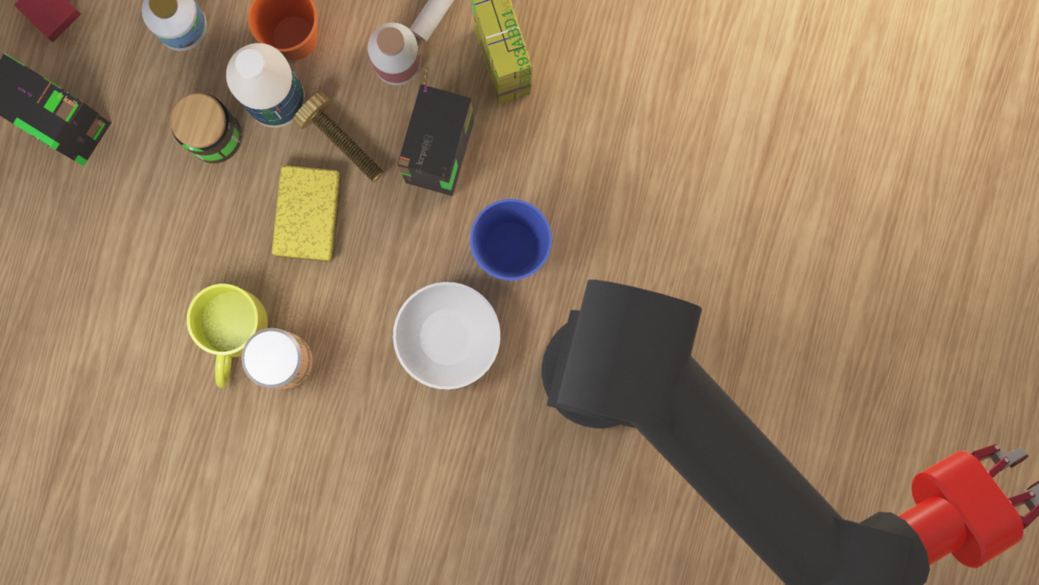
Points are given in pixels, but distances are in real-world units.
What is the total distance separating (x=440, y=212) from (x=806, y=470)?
0.519 m

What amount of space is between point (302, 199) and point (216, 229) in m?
0.112

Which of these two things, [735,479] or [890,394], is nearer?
[735,479]

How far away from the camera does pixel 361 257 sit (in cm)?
220.3

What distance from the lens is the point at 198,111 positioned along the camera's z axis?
2084 mm

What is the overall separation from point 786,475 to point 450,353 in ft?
2.104

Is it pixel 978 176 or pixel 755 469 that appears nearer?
pixel 755 469

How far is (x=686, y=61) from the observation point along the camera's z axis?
87.39 inches

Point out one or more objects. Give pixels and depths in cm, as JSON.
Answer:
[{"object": "bolt", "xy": [335, 134], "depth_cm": 218.1}, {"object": "box", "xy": [49, 111], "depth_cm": 204.7}]

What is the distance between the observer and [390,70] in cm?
212.6

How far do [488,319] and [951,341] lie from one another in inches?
21.23

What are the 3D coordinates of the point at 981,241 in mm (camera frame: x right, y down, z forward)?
(539, -59, 2208)

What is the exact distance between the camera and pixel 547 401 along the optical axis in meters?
2.193

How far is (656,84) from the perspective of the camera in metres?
2.218

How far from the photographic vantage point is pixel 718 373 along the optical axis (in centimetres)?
219.6

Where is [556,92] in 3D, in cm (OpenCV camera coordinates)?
(4.3, -23.4, 221.6)

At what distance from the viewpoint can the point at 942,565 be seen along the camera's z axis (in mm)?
2184

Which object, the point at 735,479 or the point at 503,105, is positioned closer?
the point at 735,479
